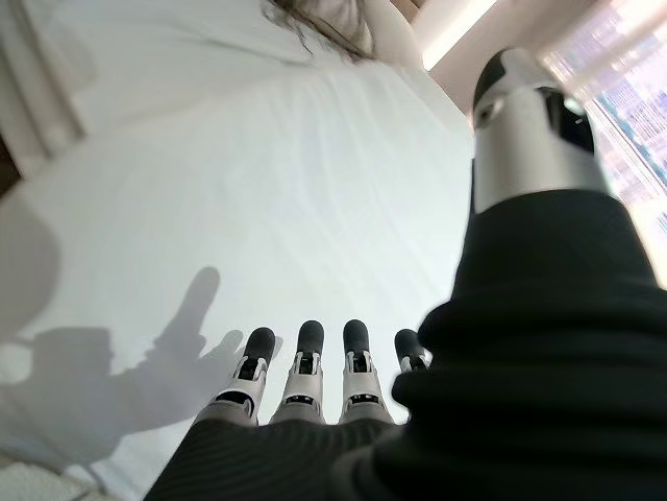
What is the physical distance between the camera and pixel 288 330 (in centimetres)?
26.3

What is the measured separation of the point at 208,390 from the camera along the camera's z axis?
0.22m

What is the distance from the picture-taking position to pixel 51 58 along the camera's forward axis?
35.6cm
